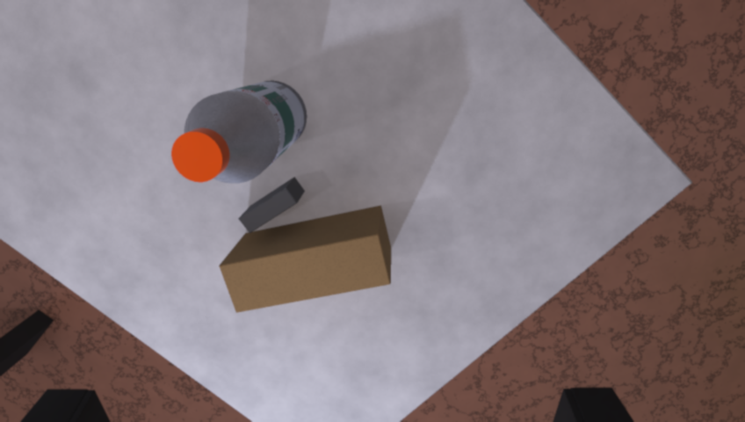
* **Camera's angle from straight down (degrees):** 19
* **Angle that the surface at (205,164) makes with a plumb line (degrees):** 90
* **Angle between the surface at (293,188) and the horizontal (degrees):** 90
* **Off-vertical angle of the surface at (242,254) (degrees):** 0
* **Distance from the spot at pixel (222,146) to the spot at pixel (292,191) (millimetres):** 163
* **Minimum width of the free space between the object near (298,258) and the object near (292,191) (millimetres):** 11
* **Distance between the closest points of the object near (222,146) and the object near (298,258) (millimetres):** 78
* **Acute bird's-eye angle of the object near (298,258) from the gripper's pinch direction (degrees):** 13
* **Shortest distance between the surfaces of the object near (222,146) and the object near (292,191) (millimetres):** 31
